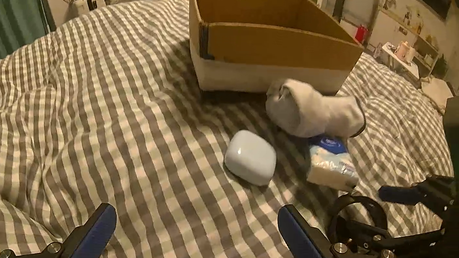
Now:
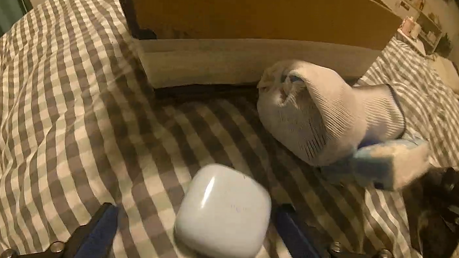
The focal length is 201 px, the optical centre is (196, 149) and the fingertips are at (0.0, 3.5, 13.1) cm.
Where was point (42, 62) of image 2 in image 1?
[103, 63]
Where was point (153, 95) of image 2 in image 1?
[200, 97]
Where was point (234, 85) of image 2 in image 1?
[251, 93]
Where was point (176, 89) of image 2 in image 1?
[216, 93]
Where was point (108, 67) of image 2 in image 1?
[163, 75]
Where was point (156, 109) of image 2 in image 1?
[202, 104]
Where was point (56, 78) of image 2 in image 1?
[123, 76]
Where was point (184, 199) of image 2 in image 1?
[229, 146]
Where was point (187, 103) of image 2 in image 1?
[221, 103]
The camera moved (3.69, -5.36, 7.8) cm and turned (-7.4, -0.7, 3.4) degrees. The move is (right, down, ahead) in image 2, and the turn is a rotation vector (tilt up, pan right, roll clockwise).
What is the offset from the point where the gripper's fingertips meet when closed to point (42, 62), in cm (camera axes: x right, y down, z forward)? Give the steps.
Same point in image 1: (103, 63)
Lens distortion: too large to triangulate
Estimated depth ≈ 17.5 cm
Right of the camera ≈ -18.9 cm
Down from the camera ≈ -10.6 cm
From the fingertips = (right, down, depth) − fingertips = (-18.9, -10.6, 17.5) − (0.0, 3.5, 13.1) = (-18.9, -14.1, 4.4) cm
Between the fingers? no
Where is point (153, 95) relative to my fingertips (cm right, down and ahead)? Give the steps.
Same point in image 1: (200, 97)
Lens distortion: small
With the camera's turn undone = (200, 97) rotated by (7.4, 0.7, -3.4) degrees = (199, 68)
Shift in x = 199 − 153 = 46 px
Pixels from centre = 199 − 196 = 3 px
Depth = (focal length × move right − pixels from centre × move ahead) ÷ shift = (201 × 3.69 − 3 × 7.8) ÷ 46 = (741.69 − 23.4) ÷ 46 = 718.29 ÷ 46 = 15.6 cm
Right of the camera = (x − centre x) × depth ÷ focal length = (153 − 196) × 15.6 ÷ 201 = -3.3 cm
Down from the camera = (y − centre y) × depth ÷ focal length = (95 − 149) × 15.6 ÷ 201 = -4.2 cm
From the fingertips = (right, down, depth) − fingertips = (-3.3, -4.2, 15.6) − (0.0, 3.5, 13.1) = (-3.3, -7.7, 2.5) cm
Between the fingers? no
